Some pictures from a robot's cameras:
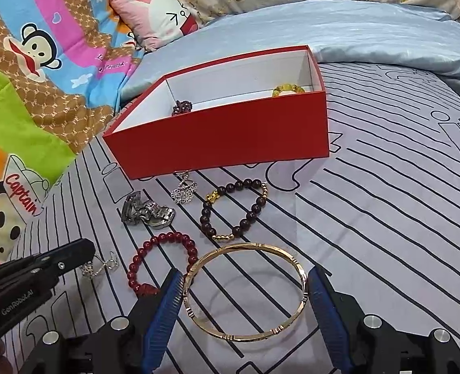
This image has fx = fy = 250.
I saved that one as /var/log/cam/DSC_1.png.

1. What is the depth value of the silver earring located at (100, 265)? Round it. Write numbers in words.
eight inches
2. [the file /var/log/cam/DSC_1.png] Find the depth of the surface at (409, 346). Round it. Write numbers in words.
two inches
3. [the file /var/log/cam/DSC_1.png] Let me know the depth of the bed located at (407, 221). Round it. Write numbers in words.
six inches
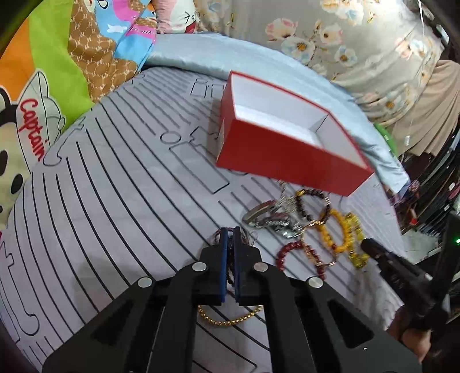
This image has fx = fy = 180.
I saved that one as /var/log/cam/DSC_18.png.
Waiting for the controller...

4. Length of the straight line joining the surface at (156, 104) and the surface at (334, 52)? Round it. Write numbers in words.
forty-eight inches
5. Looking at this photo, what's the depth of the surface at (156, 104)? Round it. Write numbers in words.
nine inches
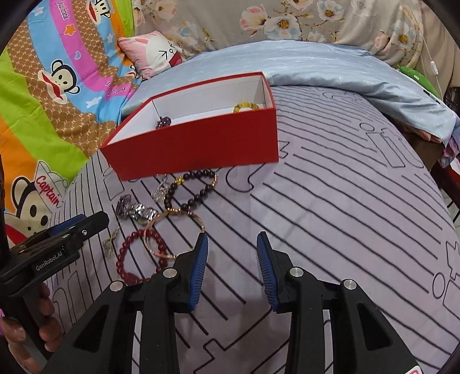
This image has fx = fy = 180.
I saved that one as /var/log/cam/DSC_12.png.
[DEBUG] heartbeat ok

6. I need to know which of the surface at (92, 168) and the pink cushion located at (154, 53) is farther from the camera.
the pink cushion located at (154, 53)
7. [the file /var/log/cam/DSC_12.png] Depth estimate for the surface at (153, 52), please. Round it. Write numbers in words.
twenty-nine inches
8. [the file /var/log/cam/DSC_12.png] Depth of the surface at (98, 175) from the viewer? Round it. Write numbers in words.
eleven inches
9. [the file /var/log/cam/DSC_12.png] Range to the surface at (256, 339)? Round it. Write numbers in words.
four inches
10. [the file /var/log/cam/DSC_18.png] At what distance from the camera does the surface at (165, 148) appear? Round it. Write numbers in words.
seven inches
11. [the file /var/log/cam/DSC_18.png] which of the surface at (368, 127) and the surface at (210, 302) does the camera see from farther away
the surface at (368, 127)
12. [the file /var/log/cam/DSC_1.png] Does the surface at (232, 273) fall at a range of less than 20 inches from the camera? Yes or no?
yes
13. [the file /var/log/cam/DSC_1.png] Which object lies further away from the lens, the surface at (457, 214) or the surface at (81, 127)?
the surface at (81, 127)
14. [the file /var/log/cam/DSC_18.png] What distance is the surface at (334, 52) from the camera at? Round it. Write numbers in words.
thirty inches
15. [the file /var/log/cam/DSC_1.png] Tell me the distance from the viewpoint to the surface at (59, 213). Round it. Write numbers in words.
twelve inches
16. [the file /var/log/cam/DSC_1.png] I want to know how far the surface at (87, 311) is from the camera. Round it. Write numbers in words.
seven inches
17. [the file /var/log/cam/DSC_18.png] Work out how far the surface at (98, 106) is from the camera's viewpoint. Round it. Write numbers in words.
eight inches
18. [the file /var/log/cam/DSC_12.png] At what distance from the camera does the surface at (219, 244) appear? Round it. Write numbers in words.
six inches
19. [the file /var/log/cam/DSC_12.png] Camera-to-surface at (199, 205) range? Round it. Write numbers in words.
seven inches
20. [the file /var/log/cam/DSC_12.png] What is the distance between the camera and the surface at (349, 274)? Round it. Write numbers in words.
four inches
